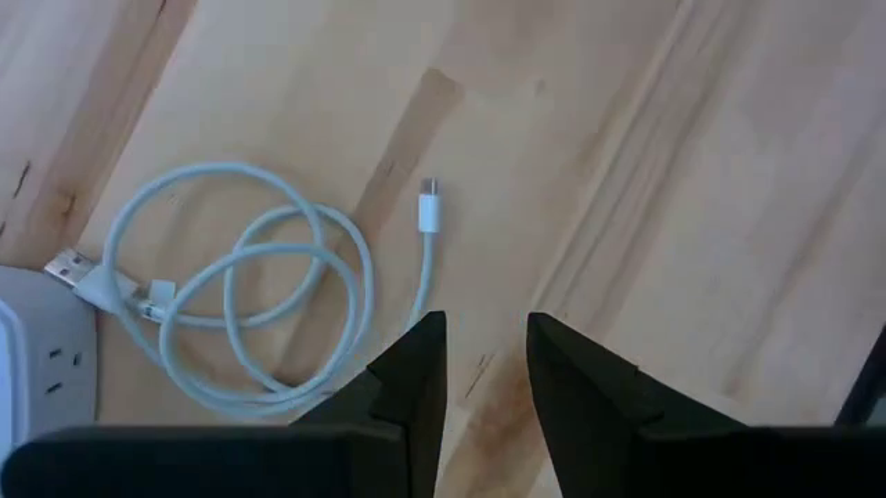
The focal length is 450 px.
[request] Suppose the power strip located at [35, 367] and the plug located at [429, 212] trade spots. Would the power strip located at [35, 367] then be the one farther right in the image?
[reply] yes
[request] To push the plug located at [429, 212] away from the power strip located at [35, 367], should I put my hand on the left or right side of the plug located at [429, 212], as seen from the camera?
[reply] left
